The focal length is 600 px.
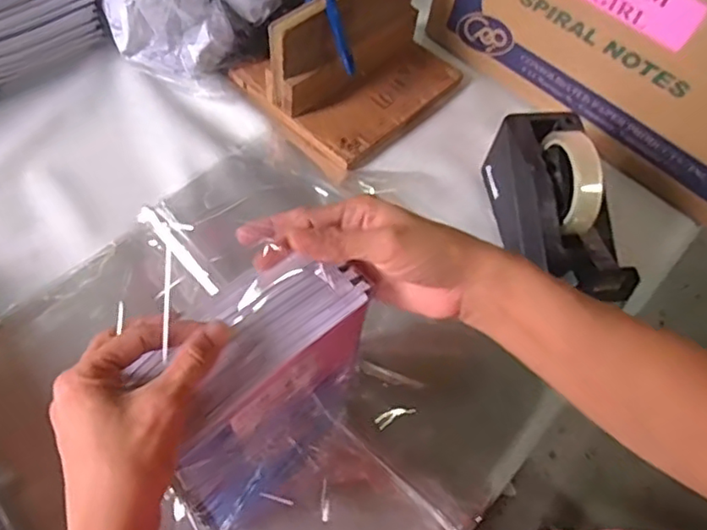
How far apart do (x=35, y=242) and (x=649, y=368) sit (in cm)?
53.5

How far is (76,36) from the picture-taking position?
685 millimetres

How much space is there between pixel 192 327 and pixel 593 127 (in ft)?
1.760

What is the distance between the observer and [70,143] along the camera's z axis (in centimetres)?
62.8

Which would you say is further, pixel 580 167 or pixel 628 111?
pixel 628 111

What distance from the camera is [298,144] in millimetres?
665

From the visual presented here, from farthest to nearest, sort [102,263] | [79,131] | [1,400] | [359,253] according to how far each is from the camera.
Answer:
[79,131]
[102,263]
[1,400]
[359,253]

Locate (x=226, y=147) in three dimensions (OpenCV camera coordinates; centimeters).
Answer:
(-14.2, -13.1, 64.6)

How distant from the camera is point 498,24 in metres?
0.695

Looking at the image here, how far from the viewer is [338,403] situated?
0.536 meters

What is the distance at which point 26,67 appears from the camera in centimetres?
66.8

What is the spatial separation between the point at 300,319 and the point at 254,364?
0.124ft

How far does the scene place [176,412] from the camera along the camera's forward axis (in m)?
0.289

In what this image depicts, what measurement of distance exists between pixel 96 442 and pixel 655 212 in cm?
62.0

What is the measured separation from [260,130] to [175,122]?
0.097 meters

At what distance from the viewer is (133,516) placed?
266mm

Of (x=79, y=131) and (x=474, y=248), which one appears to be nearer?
(x=474, y=248)

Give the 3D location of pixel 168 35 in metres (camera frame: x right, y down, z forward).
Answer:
(-0.212, -0.262, 0.649)

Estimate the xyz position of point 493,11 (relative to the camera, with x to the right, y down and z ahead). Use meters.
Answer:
(0.159, -0.292, 0.689)

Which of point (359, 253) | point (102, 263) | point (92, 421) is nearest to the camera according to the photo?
point (92, 421)

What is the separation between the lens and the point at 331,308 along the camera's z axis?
362 millimetres

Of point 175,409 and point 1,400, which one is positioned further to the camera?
point 1,400

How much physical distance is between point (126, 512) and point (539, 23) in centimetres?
62.3
